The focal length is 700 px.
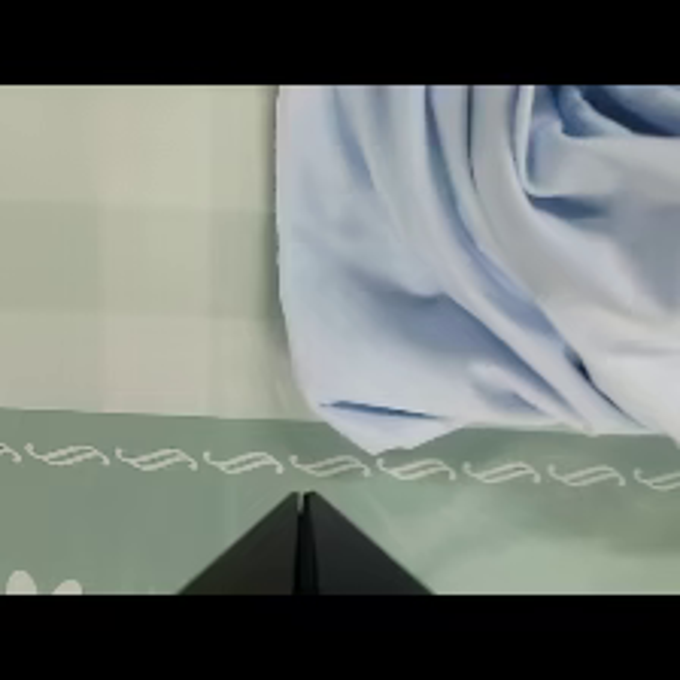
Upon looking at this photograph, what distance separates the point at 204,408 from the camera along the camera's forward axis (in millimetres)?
292

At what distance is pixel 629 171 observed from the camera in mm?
266

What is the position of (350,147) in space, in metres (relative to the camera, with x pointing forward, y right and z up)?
(0.259, 0.021, 0.086)

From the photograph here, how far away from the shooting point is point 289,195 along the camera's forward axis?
10.41 inches

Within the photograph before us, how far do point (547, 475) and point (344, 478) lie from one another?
90 millimetres

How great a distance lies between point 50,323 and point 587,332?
0.714 ft

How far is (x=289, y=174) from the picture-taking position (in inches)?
10.30

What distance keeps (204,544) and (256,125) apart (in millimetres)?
178

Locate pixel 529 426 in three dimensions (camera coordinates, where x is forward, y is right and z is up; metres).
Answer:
(0.299, 0.101, -0.021)

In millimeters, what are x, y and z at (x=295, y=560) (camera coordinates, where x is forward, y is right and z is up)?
(162, 0, -42)

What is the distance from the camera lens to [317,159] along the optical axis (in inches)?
10.24

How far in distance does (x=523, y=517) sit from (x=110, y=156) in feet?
0.76

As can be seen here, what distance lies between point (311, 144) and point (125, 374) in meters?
0.12

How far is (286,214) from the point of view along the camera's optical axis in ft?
0.88

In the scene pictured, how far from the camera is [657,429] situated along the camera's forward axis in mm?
298

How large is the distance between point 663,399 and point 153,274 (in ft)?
0.72

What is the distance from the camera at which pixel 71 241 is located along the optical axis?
0.27 metres

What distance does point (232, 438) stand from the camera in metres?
0.30
